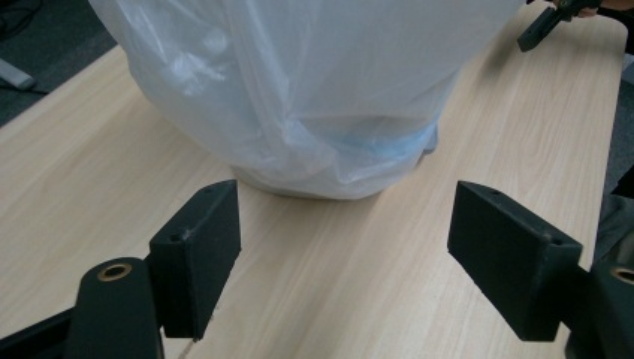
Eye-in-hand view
How far away from the viewer does the bag at pixel 299,97 sit? A rough figure will do. Tell me briefly.
=> Seen from the camera, the bag at pixel 299,97 lies at a depth of 149 millimeters.
How far away from the viewer does the table at pixel 359,284 sit? A rough figure will do. Tell me briefly.
=> Seen from the camera, the table at pixel 359,284 lies at a depth of 277 millimeters.
How far away from the viewer does the spot at pixel 35,178 sit? A rough figure will do. Tell me briefly.
=> Seen from the camera, the spot at pixel 35,178 lies at a depth of 332 millimeters.
How far away from the viewer does the spot at pixel 8,186 sit? A rough figure will do. Tell me briefly.
=> Seen from the camera, the spot at pixel 8,186 lies at a depth of 328 millimeters.
